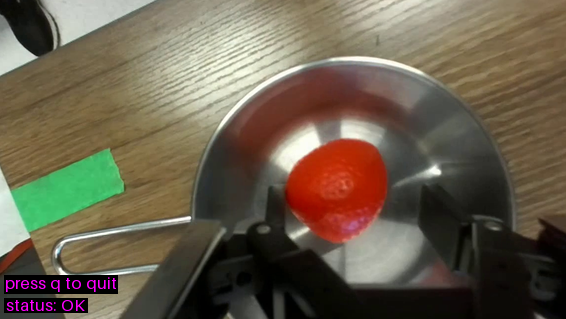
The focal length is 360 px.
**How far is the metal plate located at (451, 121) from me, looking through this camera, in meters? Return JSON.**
{"value_m": 0.157}

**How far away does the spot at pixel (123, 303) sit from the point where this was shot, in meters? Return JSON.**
{"value_m": 0.199}

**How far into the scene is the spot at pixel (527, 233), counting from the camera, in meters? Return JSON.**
{"value_m": 0.175}

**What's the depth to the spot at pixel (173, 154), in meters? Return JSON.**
{"value_m": 0.193}

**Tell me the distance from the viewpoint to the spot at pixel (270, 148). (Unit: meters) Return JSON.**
{"value_m": 0.182}

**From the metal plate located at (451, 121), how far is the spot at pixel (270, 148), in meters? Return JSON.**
{"value_m": 0.084}

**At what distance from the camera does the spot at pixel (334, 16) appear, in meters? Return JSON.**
{"value_m": 0.180}

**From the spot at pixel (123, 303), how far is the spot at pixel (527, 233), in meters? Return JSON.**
{"value_m": 0.213}

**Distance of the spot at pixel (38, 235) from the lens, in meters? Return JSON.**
{"value_m": 0.203}

